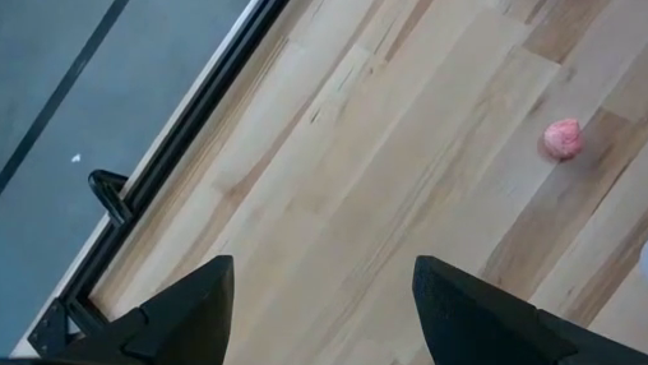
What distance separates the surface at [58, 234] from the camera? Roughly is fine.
approximately 61 inches
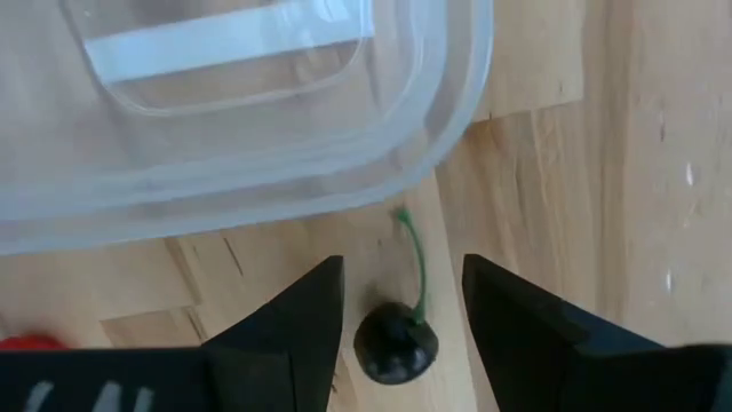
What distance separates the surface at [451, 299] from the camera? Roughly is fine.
approximately 5 inches
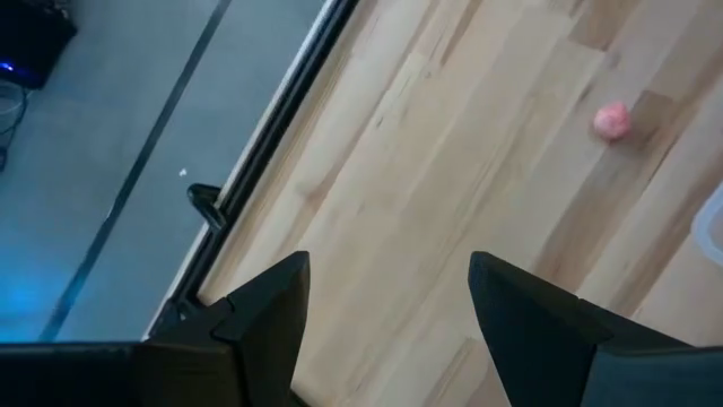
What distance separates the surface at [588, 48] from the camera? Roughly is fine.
approximately 14 inches
